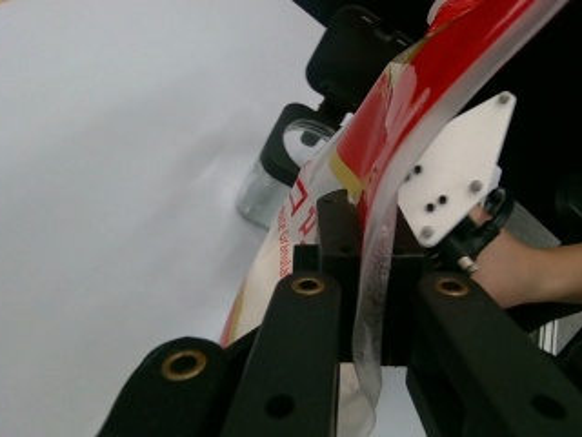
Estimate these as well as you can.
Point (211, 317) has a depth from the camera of 292 mm.
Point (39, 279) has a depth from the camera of 262 mm.
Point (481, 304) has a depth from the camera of 68 mm.
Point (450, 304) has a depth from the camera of 68 mm.
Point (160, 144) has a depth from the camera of 346 mm.
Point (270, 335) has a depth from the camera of 63 mm.
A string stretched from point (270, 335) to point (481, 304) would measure 37 mm.
